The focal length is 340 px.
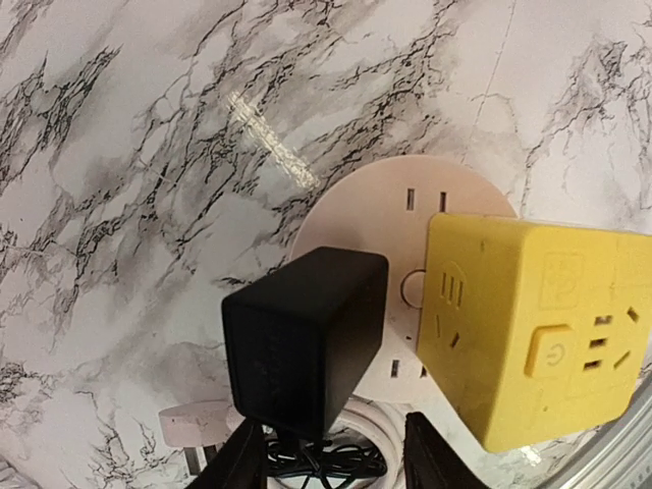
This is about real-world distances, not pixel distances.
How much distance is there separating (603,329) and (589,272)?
0.059ft

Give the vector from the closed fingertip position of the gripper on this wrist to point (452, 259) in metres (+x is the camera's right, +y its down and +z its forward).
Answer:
(0.035, -0.051, 0.006)

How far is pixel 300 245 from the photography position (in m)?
0.122

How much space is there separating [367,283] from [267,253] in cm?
7.4

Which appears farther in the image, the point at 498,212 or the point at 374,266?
the point at 498,212

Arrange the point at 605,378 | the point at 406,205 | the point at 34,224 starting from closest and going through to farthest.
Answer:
the point at 605,378
the point at 406,205
the point at 34,224

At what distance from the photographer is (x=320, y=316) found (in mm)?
66

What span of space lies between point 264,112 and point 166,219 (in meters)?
0.066

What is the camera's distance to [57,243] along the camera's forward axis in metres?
0.146

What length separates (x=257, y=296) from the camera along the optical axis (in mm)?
73

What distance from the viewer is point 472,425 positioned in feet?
0.254

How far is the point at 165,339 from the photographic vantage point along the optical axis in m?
0.155

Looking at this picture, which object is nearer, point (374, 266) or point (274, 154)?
point (374, 266)

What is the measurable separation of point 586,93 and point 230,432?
257 millimetres

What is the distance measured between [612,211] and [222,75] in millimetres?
223

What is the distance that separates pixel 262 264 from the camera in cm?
15.2

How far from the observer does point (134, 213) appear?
146 mm

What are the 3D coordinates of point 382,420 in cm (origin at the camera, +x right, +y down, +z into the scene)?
(2.6, 8.7, 16.3)

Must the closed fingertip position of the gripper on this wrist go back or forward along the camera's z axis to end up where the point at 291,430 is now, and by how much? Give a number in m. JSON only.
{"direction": "back", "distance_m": 0.019}

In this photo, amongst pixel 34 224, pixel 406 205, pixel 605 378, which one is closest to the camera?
pixel 605 378

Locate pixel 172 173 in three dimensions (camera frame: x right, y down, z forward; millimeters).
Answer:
(-73, -36, 144)

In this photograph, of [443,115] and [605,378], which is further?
[443,115]

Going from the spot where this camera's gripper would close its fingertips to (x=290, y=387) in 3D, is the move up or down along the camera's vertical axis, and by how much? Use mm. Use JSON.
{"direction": "up", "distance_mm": 24}

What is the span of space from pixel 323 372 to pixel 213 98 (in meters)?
0.131

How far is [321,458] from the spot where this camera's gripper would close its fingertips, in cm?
7.7

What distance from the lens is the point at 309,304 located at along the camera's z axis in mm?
70

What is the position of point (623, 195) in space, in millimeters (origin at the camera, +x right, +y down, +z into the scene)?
(176, -34, 154)
